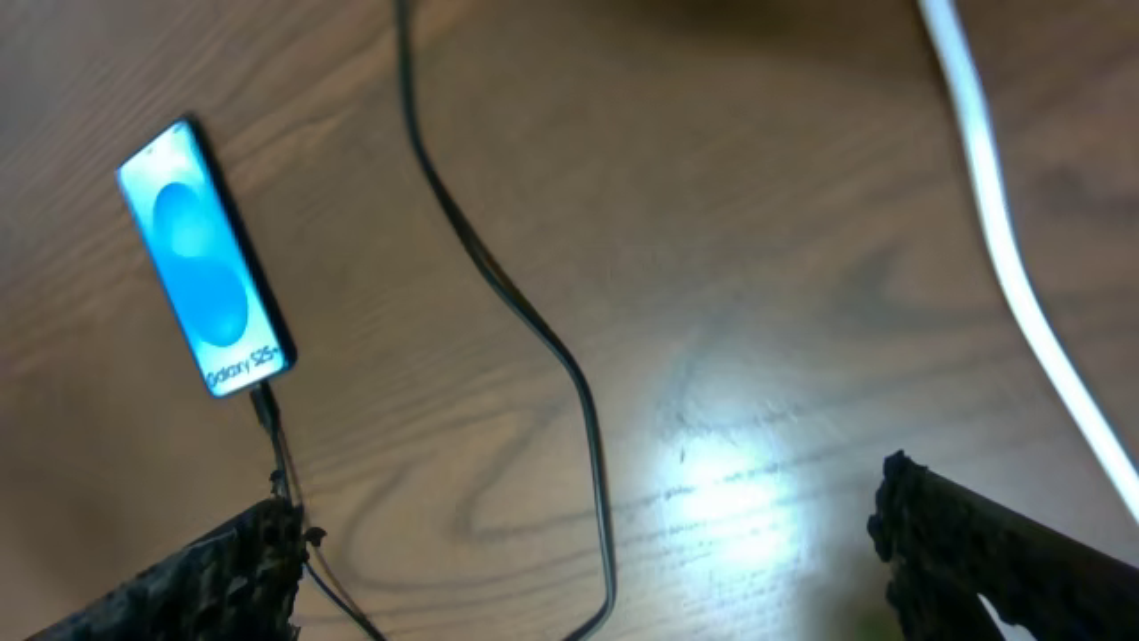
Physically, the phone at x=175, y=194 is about 15 centimeters in length.
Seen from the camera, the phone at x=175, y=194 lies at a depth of 34 centimeters.
